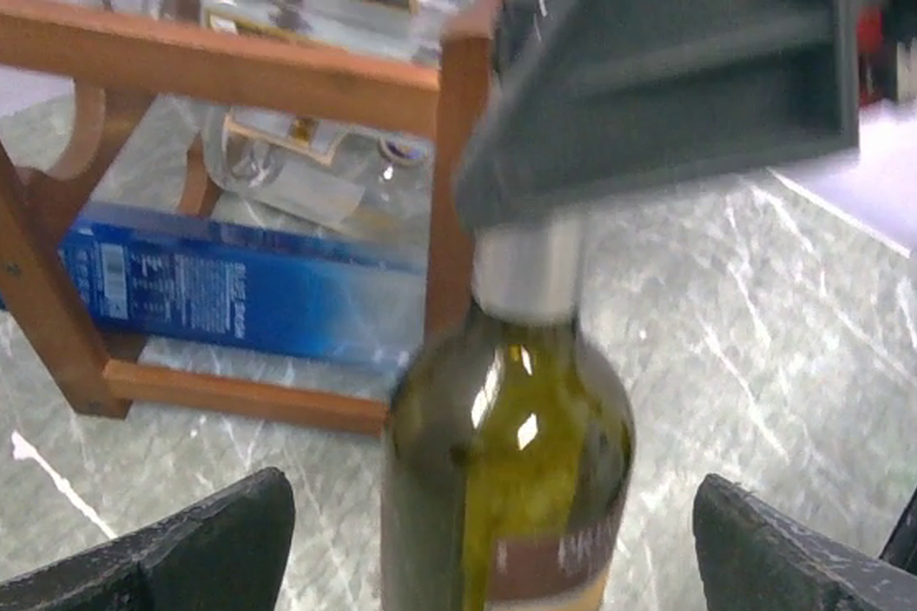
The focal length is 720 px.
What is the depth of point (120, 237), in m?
0.381
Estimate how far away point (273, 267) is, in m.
0.387
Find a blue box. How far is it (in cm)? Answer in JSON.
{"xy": [197, 280], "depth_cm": 38.8}
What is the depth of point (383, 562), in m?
0.228
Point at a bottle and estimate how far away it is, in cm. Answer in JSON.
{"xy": [508, 426], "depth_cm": 17.9}
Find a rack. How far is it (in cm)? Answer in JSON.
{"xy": [133, 58], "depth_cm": 23.6}
